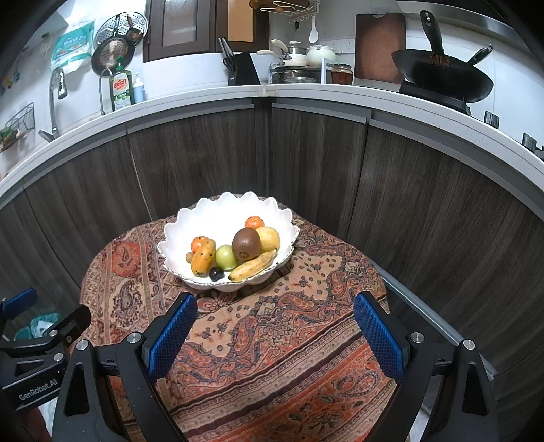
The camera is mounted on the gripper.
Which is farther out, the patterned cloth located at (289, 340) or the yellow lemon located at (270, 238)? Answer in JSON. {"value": "yellow lemon"}
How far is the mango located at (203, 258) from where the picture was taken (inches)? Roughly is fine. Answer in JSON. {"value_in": 14}
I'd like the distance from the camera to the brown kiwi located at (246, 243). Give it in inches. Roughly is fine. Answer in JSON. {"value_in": 14}
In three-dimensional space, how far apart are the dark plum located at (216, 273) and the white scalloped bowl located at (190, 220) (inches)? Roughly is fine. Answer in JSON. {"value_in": 7}
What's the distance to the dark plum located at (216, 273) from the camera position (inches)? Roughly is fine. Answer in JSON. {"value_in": 15}
